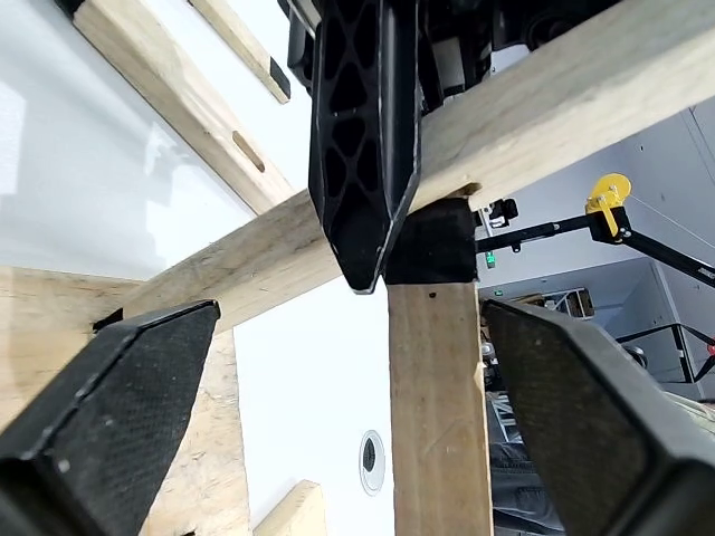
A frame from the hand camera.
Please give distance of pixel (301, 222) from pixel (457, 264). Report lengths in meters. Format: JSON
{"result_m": 0.052}
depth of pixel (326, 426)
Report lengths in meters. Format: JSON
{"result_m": 0.281}
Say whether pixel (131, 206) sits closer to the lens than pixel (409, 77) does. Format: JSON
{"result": false}
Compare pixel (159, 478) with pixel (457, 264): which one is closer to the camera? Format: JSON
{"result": "pixel (159, 478)"}
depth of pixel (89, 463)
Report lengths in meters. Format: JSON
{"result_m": 0.053}
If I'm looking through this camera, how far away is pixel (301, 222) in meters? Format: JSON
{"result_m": 0.110}
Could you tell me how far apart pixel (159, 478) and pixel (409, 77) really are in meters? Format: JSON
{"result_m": 0.110}
